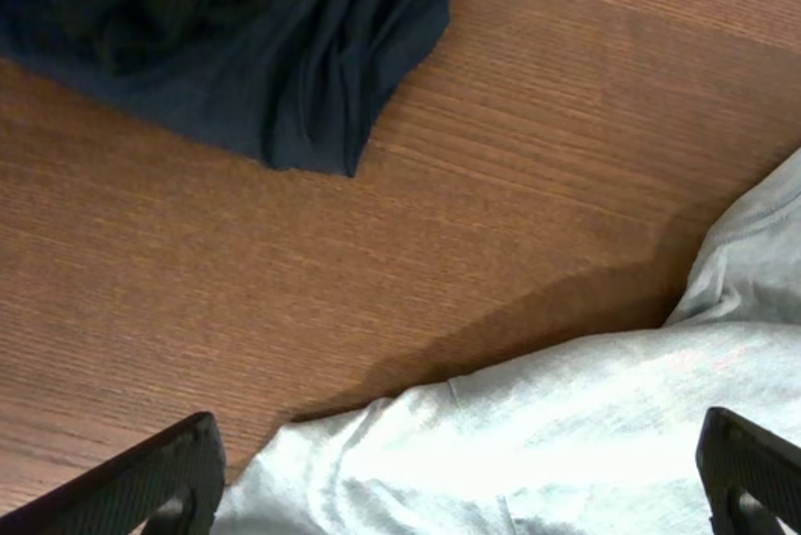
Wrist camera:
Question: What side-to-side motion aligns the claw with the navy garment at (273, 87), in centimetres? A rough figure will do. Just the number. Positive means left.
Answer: 8

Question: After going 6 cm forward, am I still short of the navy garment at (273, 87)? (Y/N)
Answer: Y

